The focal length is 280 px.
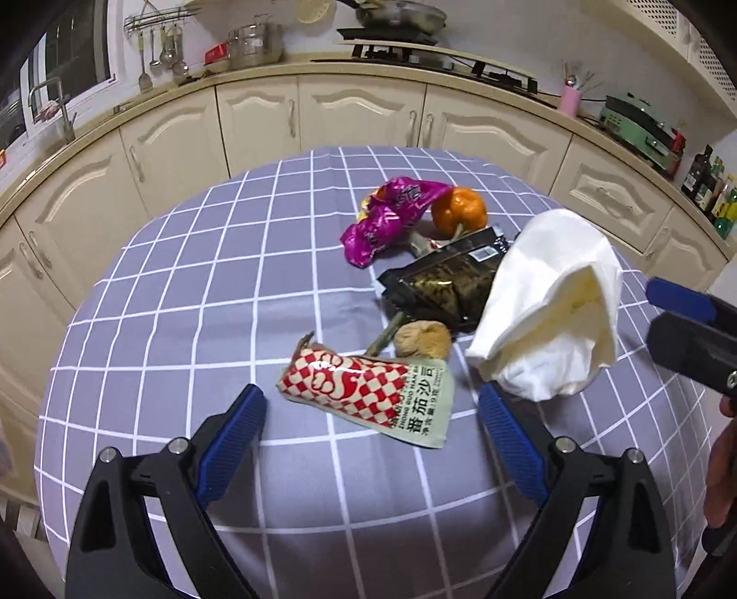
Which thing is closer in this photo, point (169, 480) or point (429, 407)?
point (169, 480)

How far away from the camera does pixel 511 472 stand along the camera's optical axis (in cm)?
7.6

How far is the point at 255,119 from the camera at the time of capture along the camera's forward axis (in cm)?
79.3

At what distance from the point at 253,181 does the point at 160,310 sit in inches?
6.11

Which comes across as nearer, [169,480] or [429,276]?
[169,480]

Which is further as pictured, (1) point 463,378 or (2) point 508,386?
(1) point 463,378

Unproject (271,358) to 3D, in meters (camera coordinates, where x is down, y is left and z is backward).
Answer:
(0.024, 0.047, -0.128)

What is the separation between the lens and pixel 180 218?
0.20m

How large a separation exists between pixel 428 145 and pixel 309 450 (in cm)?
80.5

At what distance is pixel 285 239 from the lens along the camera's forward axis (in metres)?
0.18

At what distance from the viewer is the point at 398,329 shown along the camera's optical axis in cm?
12.9

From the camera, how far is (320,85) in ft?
2.13

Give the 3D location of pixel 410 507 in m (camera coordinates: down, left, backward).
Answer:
(0.078, -0.016, -0.091)

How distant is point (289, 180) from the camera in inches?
9.22

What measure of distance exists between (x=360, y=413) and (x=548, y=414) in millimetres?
95

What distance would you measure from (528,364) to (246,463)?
118mm

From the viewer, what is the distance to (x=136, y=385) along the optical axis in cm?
10.9

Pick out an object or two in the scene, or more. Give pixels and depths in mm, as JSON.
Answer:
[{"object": "red-and-white ketchup sachet", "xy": [369, 396], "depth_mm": 108}, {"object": "purple wrapper", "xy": [392, 217], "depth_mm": 162}, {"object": "white crumpled napkin", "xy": [548, 309], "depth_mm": 82}, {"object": "black snack packet", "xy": [442, 286], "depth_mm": 134}, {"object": "grey checked tablecloth", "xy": [194, 295], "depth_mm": 148}, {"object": "orange pepper", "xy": [459, 210], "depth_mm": 164}]
